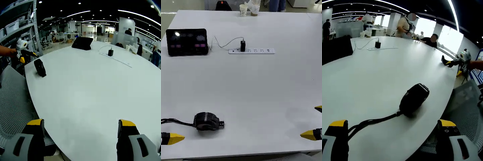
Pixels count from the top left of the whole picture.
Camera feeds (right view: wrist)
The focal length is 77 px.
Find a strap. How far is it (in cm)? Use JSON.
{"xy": [371, 122], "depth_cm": 17.7}
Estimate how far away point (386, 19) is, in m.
4.603
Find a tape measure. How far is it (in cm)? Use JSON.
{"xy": [414, 99], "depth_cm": 17.5}
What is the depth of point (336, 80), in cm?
24.8
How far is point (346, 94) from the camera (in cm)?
22.1
